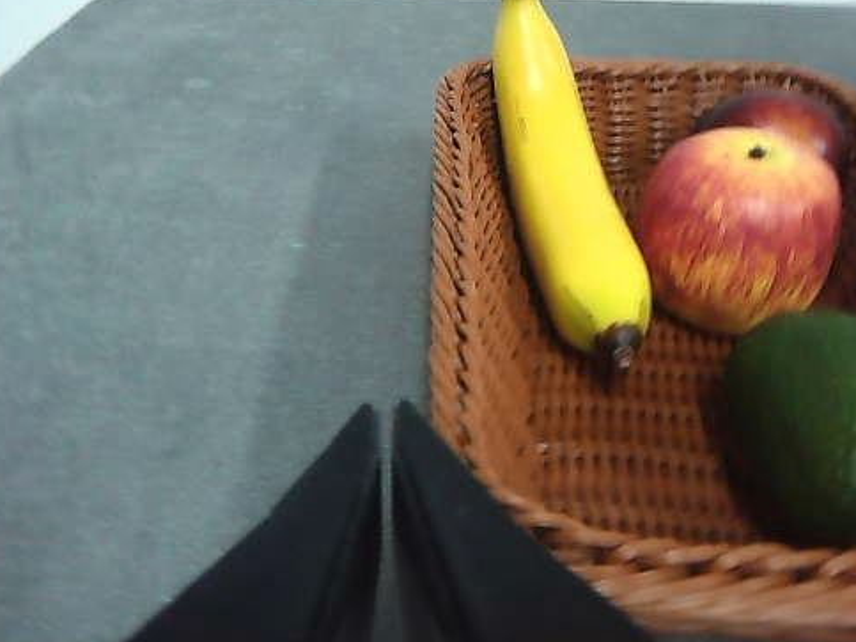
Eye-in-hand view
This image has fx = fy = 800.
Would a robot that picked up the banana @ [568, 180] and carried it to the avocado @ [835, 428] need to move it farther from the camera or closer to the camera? Closer.
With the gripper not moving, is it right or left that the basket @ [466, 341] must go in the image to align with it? Left.
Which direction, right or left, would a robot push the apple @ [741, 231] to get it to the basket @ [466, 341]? Left.
